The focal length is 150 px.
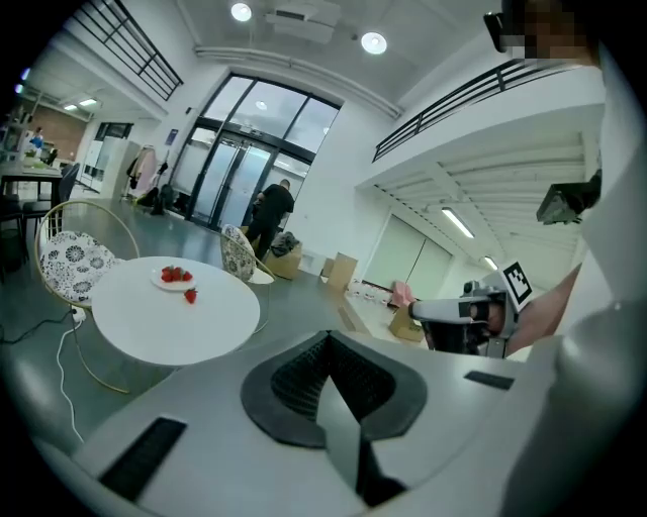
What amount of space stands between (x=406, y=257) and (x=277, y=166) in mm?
4580

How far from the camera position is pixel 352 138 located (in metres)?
3.297

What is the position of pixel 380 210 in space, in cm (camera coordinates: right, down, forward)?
(149.4, -130.3, 391.5)

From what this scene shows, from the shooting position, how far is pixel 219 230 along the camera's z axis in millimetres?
3418

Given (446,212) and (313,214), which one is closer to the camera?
(446,212)

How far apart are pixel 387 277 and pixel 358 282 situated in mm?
1129

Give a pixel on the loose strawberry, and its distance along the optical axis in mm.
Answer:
(190, 296), 330 mm

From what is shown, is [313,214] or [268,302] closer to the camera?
[268,302]

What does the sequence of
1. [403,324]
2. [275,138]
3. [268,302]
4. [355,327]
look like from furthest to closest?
[275,138]
[403,324]
[355,327]
[268,302]

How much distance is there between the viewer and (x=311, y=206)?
11.571ft

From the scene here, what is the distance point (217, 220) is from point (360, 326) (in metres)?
4.002

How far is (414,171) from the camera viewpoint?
207.9 cm

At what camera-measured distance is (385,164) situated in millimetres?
2421

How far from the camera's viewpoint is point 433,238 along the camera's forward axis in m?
4.460

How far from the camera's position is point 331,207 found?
11.880 feet

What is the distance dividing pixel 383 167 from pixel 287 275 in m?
2.662

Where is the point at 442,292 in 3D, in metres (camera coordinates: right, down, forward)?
(4.599, 1.343, 5.101)

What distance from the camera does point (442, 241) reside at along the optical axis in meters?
4.584

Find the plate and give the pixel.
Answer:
(163, 283)
